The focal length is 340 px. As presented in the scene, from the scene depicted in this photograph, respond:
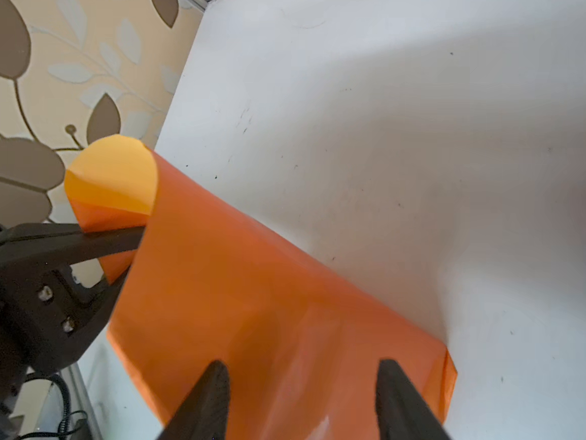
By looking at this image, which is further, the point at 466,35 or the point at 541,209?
the point at 466,35

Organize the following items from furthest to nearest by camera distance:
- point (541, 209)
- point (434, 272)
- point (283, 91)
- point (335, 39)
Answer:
point (283, 91)
point (335, 39)
point (434, 272)
point (541, 209)

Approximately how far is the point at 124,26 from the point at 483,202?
0.741 meters

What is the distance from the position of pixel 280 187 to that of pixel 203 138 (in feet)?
0.748

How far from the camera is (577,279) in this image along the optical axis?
0.170 meters

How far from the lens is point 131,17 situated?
671mm

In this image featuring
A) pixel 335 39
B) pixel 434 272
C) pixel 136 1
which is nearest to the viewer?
pixel 434 272

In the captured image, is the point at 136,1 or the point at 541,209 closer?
the point at 541,209

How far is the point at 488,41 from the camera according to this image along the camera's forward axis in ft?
0.750

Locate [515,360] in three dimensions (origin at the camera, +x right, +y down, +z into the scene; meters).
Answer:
(0.117, 0.068, 0.183)

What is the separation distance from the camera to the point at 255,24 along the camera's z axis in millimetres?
506

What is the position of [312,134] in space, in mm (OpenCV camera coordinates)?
(21, -84, 344)

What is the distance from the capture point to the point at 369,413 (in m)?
0.075

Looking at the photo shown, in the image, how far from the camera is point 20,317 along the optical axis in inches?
6.84

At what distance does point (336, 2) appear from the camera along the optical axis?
371 mm

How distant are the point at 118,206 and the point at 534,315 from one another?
8.88 inches

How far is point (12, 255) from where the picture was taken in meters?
0.170

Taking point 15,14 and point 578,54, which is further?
point 15,14

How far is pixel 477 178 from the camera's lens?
0.705 ft

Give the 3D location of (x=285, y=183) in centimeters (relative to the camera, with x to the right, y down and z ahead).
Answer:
(-0.7, -3.7, 35.5)

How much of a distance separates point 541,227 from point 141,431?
1.528 feet

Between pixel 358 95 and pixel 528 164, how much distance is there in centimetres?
15.9

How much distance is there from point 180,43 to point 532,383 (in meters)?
0.812
